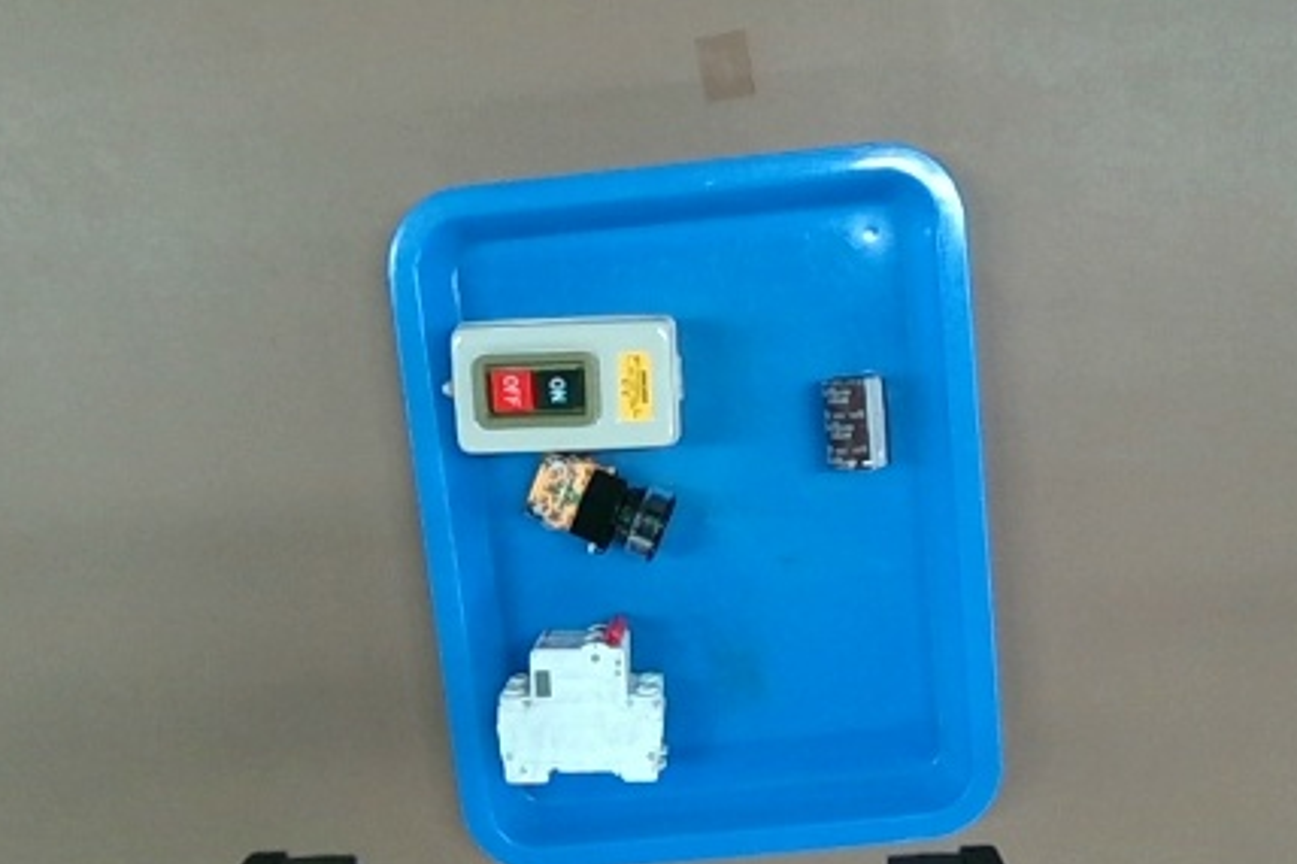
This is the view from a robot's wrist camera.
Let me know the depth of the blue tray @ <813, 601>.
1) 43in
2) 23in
2)

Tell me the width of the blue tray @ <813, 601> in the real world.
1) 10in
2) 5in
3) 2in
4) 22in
1)

